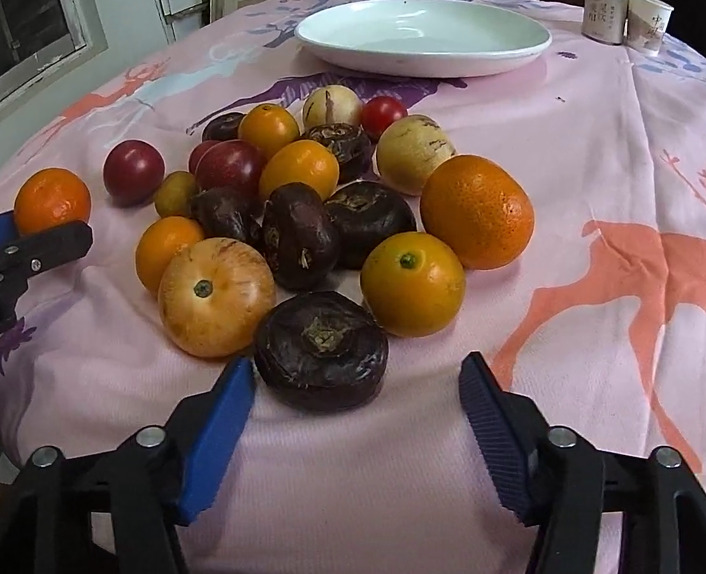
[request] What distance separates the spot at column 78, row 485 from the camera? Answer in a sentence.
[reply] In this image, the depth of the spot at column 78, row 485 is roughly 6.0cm.
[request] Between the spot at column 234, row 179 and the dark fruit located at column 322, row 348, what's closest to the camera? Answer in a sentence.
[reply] Between the spot at column 234, row 179 and the dark fruit located at column 322, row 348, the one that comes first in depth is the dark fruit located at column 322, row 348.
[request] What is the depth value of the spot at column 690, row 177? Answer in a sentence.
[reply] The camera is separated from the spot at column 690, row 177 by 18.4cm.
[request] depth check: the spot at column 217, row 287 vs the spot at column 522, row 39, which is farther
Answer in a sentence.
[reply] For the spot at column 217, row 287 versus the spot at column 522, row 39, the deeper object is the spot at column 522, row 39.
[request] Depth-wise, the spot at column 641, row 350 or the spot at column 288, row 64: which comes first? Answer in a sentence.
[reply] Looking at the spot at column 641, row 350 and the spot at column 288, row 64, what sits nearer the lens is the spot at column 641, row 350.
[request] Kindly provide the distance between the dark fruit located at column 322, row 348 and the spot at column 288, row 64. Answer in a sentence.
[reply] As the crow flies, the dark fruit located at column 322, row 348 to the spot at column 288, row 64 is 34.1cm.
